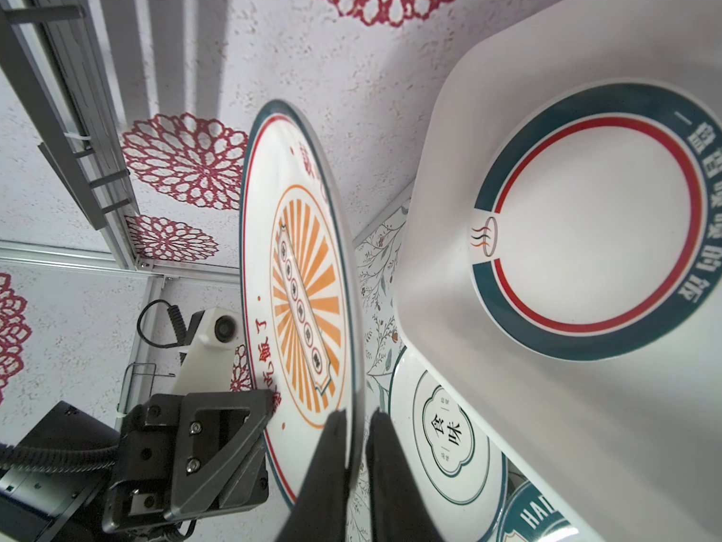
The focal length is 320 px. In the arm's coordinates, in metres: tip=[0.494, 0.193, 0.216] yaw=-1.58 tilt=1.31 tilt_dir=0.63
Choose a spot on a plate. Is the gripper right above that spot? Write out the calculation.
Plate: at (606, 213)
Where the gripper would land: (699, 423)
Error right in the image ≈ -0.006 m
Error up in the image ≈ 0.119 m
Image right, in the arm's axes = (cos(yaw), sin(yaw)) = (cos(-1.58), sin(-1.58)) = (-0.009, -1.000)
Image up, in the arm's axes = (-sin(yaw), cos(yaw)) = (1.000, -0.009)
Move = error right * image right + error up * image up = -0.006 * (-0.009, -1.000) + 0.119 * (1.000, -0.009) = (0.119, 0.005) m
Goal = tip + move = (0.494, 0.193) + (0.119, 0.005) = (0.613, 0.198) m
Distance to move = sqrt(0.119^2 + 0.005^2) = 0.119 m
Lined up (within 0.02 m)? 0.119 >= 0.02, so no
